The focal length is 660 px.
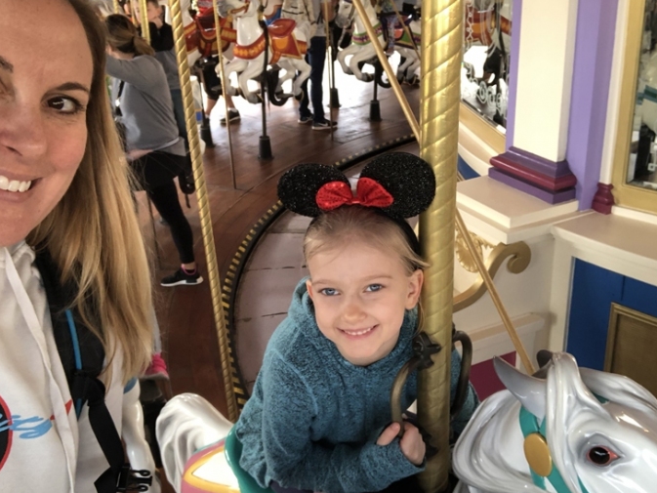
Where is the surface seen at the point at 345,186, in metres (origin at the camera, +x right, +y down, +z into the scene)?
(0.02, -0.08, 0.89)

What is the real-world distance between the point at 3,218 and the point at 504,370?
672 mm

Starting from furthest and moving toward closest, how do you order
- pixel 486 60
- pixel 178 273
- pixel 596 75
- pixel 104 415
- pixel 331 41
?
1. pixel 331 41
2. pixel 178 273
3. pixel 486 60
4. pixel 596 75
5. pixel 104 415

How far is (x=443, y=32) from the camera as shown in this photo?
0.75m

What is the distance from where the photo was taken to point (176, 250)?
13.9ft

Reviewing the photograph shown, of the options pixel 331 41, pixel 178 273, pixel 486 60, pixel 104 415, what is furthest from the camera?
pixel 331 41

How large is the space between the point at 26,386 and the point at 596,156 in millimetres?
1820

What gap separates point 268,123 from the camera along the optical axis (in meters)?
6.91

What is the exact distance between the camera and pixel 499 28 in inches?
108

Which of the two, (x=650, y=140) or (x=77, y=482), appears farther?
(x=650, y=140)

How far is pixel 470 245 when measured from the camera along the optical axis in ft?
3.35

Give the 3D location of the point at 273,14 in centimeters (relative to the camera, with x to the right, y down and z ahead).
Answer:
(-53, -226, 655)

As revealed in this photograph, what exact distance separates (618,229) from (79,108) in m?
1.68

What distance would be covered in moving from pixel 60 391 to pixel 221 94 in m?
5.93

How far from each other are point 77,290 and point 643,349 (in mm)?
1692

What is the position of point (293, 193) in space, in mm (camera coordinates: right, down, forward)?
(-48, -72, 917)

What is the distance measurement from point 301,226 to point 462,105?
164 centimetres

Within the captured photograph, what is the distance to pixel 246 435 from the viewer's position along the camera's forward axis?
118 cm

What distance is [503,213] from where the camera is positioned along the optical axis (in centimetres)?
210

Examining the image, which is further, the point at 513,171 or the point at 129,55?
the point at 129,55

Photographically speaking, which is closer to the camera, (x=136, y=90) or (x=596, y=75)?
(x=596, y=75)

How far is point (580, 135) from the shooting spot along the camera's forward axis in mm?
2124

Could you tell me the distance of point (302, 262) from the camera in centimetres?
396
